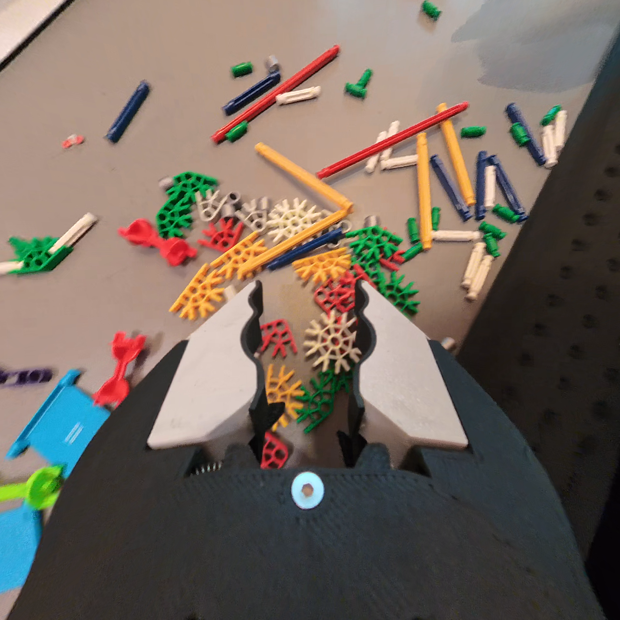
- Give me the depth of the spot at pixel column 381, row 104. (Unit: cm)
- 21 centimetres, roughly.
- Which of the spot at pixel column 16, row 45 and the spot at pixel column 588, row 294 is at the greater distance from the camera?
- Probably the spot at pixel column 16, row 45.
- The spot at pixel column 526, row 296 — depth? (Unit: cm)
- Its depth is about 16 centimetres.
